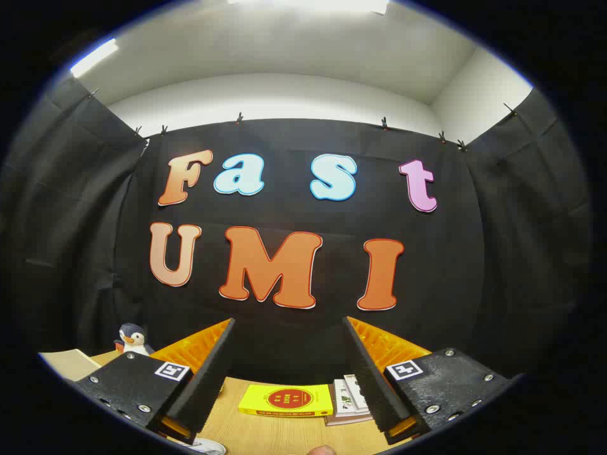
Query: Find the distance between the black cloth wall near x=291, y=341 and the camera. Tell me briefly.
Result: Around 24.8 in.
Query: is point x=403, y=306 nearer to camera compared to the toy penguin near x=134, y=339
Return a boolean.
Result: False
Query: Tell me the distance between the toy penguin near x=134, y=339 and the black cloth wall near x=291, y=341. Tell me briefly.
Result: About 21.9 in.
Query: What is the distance between the camera and point x=318, y=109? Tell me briefly.
Result: Around 45.5 in.
Query: Estimate depth: point x=325, y=106. Tell me briefly.
Result: It's about 46.2 in away.
Query: Work out how far point x=240, y=219 is from the camera's viewpoint. Tell me briefly.
Result: 30.6 in from the camera.
Query: How far is point x=427, y=282 away from point x=459, y=273? Tell me briefly.
Result: Roughly 7.3 in.
